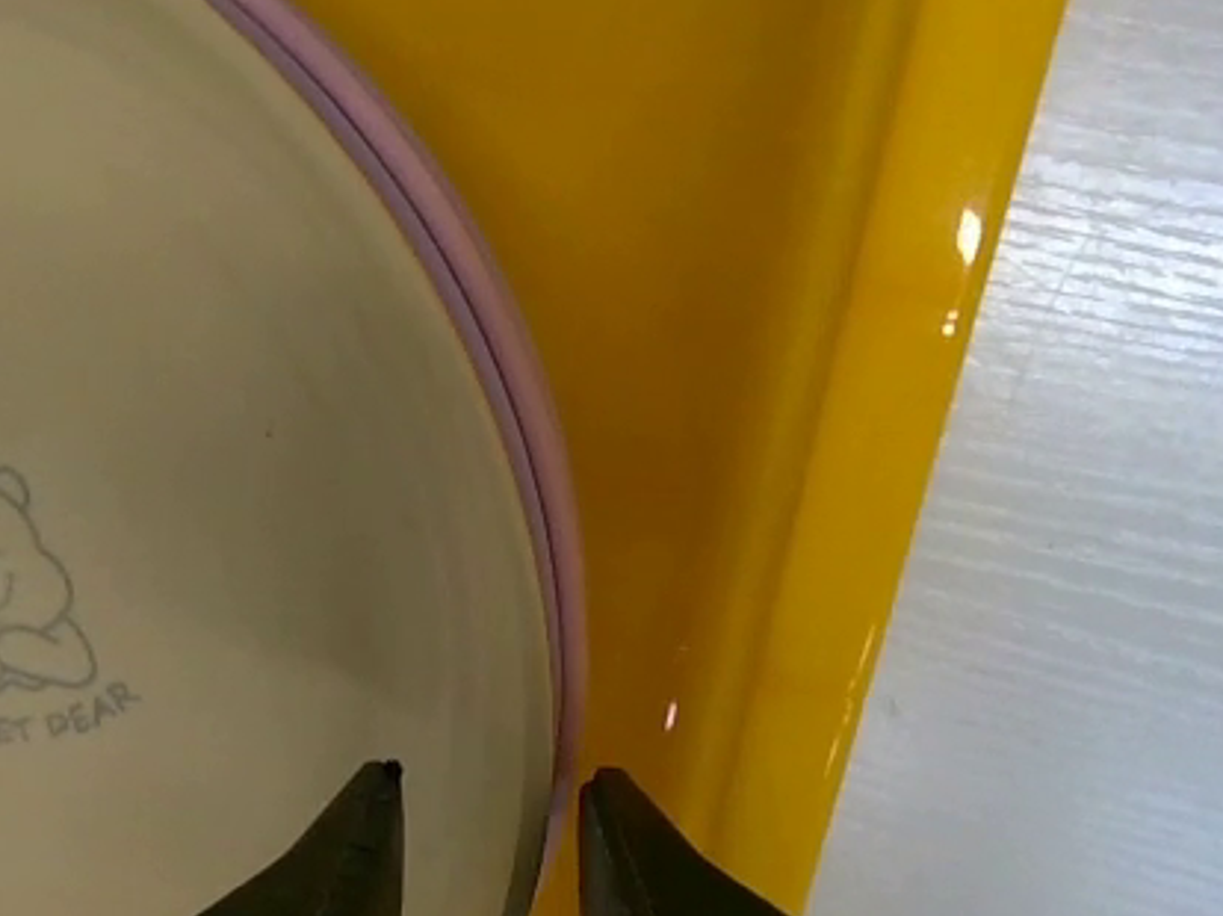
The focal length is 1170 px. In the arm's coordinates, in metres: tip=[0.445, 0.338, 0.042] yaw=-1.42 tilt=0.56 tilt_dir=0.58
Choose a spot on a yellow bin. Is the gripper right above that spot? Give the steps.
Yellow bin: pixel (722, 116)
Where the gripper would land: (512, 746)
Offset right in the image ≈ 0.020 m
Offset up in the image ≈ 0.081 m
Image right, in the arm's axes = (cos(yaw), sin(yaw)) = (cos(-1.42), sin(-1.42)) = (0.150, -0.989)
Image up, in the arm's axes = (-sin(yaw), cos(yaw)) = (0.989, 0.150)
Move = offset right * image right + offset up * image up = 0.020 * (0.150, -0.989) + 0.081 * (0.989, 0.150) = (0.083, -0.008) m
New position = tip + move = (0.445, 0.338) + (0.083, -0.008) = (0.528, 0.330) m
Length of the move = sqrt(0.083^2 + (-0.008)^2) = 0.083 m
Lined up (within 0.02 m)? 0.083 >= 0.02, so no
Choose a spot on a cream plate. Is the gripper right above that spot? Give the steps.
Cream plate: pixel (33, 497)
Where the gripper would land: (512, 746)
Offset right in the image ≈ -0.078 m
Offset up in the image ≈ 0.028 m
Image right, in the arm's axes = (cos(yaw), sin(yaw)) = (cos(-1.42), sin(-1.42)) = (0.150, -0.989)
Image up, in the arm's axes = (-sin(yaw), cos(yaw)) = (0.989, 0.150)
Move = offset right * image right + offset up * image up = -0.078 * (0.150, -0.989) + 0.028 * (0.989, 0.150) = (0.016, 0.081) m
New position = tip + move = (0.445, 0.338) + (0.016, 0.081) = (0.461, 0.419) m
Length of the move = sqrt(0.016^2 + 0.081^2) = 0.083 m
Lined up (within 0.02 m)? 0.083 >= 0.02, so no
